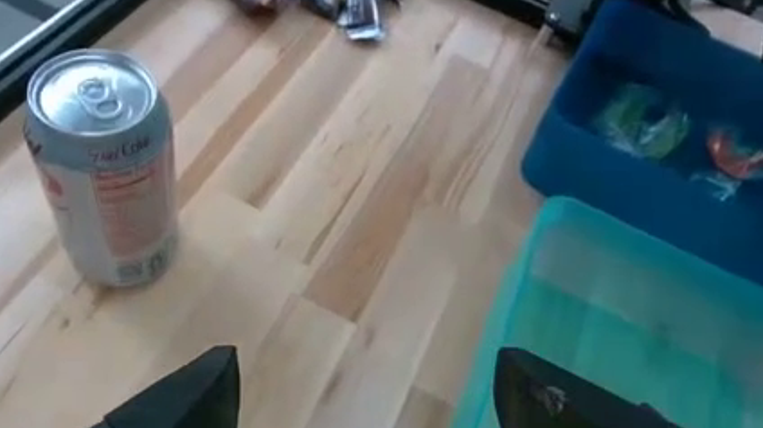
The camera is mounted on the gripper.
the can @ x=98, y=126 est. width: 5.9 centimeters
